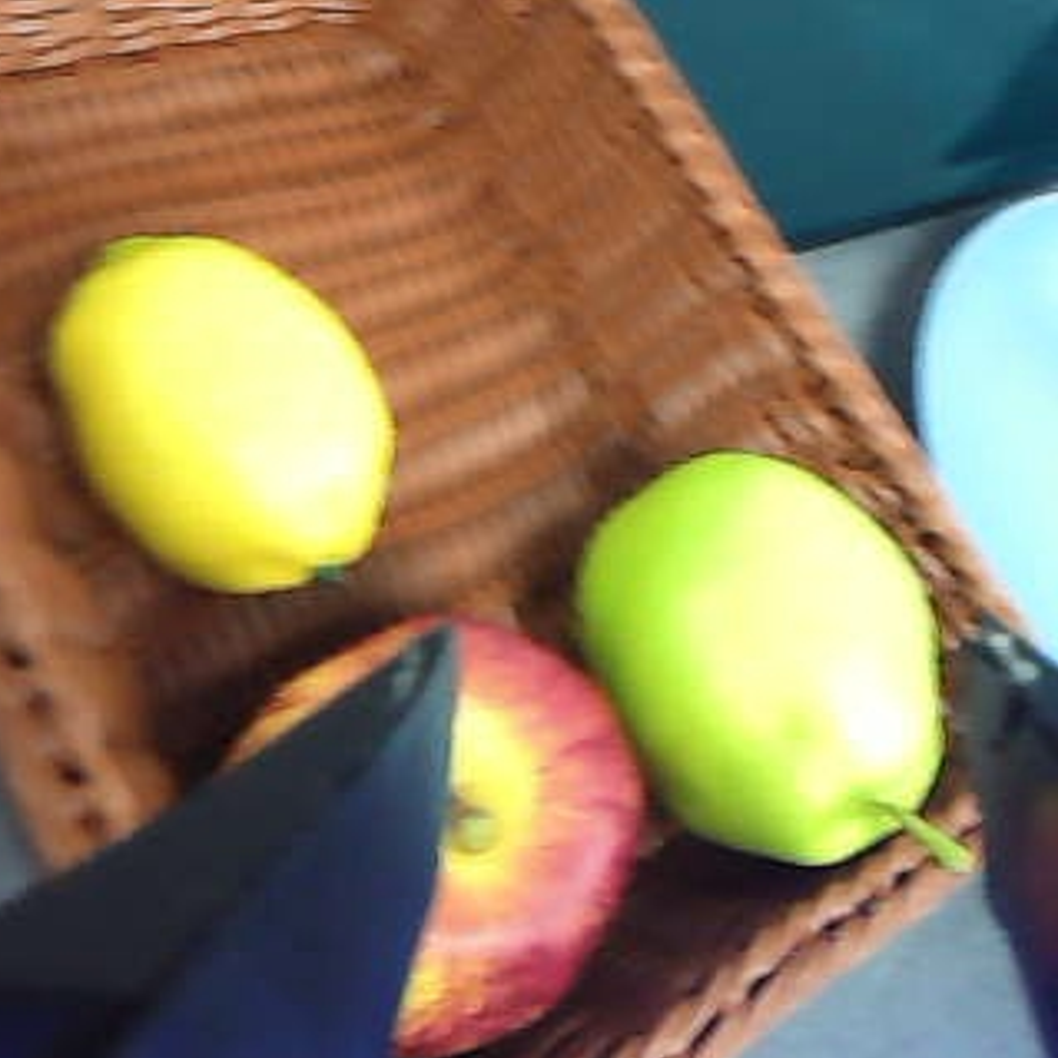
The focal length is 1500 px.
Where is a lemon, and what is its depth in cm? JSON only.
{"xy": [220, 393], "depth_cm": 27.9}
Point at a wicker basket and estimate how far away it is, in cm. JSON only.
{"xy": [296, 18], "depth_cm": 39.6}
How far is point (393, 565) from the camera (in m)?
0.339
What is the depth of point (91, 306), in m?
0.287
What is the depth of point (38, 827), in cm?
23.8
